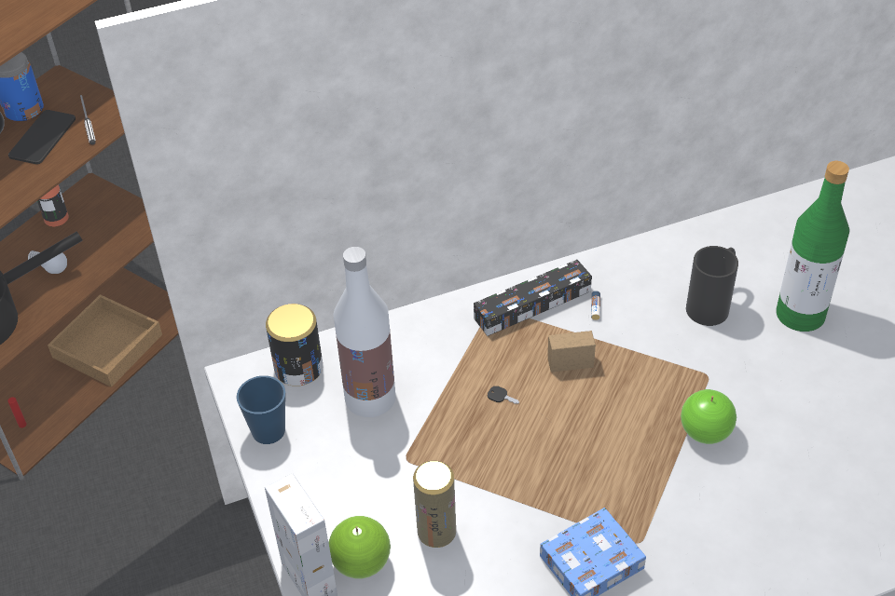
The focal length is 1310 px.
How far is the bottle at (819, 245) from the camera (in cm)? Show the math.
Real size: about 7.4 cm
Opposite edges: (793, 239), (843, 252)
Size in pixels = sqrt((843 - 793)^2 + (252 - 239)^2) = 52 px
Distance from the camera = focal length * real size / size in pixels = 1310 * 7.4 / 52 = 186.4 cm
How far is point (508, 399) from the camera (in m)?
1.929
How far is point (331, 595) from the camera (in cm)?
170.5
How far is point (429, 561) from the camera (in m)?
1.748
